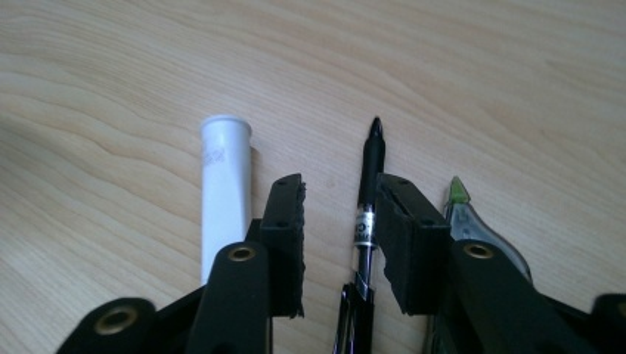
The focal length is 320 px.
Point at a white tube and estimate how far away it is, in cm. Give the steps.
Pixel: (225, 129)
Edges: (203, 199), (250, 199)
Size in the image = 250 − 203 = 47 px
Real size ≈ 2.1 cm
Depth = focal length × real size / size in the image = 320 × 2.1 / 47 = 14.3 cm
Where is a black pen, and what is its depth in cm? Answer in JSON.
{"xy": [353, 339], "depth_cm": 13.0}
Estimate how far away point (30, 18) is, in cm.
23.6
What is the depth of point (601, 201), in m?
0.158
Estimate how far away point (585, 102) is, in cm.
18.5
